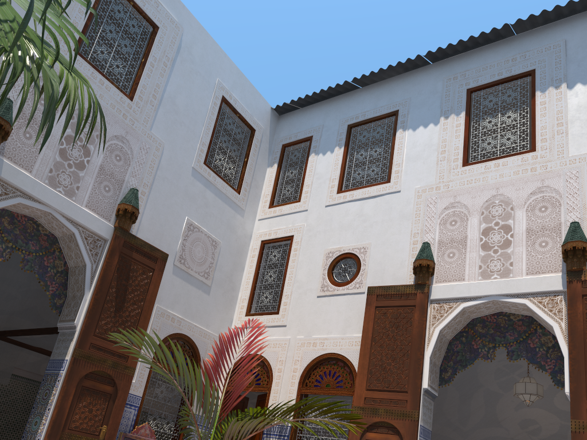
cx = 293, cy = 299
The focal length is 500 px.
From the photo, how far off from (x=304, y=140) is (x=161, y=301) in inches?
112

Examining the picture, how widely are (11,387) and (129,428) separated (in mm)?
2802

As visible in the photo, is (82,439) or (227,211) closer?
(82,439)

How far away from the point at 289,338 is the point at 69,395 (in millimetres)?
2134

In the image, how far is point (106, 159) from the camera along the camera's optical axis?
4.47 metres

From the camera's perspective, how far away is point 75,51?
2188 millimetres

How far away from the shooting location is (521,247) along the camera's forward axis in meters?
4.18

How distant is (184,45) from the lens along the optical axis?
5.38 metres

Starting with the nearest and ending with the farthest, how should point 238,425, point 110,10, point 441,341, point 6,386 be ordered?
point 238,425 → point 441,341 → point 110,10 → point 6,386

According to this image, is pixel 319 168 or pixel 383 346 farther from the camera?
pixel 319 168

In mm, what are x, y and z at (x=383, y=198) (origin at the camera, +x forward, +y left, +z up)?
(5209, -937, 1046)

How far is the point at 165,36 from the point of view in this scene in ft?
16.9

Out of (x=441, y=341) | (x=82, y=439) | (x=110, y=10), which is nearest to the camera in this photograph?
(x=82, y=439)

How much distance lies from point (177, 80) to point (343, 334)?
10.4ft

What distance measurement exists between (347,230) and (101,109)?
9.55ft

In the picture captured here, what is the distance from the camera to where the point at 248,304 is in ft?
18.7

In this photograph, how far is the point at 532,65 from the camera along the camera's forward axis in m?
4.83

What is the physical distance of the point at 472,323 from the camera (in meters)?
4.44

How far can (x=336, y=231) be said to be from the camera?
17.7ft

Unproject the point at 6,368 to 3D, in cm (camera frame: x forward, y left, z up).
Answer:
(611, 350, -85)

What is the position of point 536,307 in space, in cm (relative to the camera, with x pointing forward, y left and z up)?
(392, -190, -6)

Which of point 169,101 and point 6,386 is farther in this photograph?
point 6,386

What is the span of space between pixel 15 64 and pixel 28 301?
4.92 meters
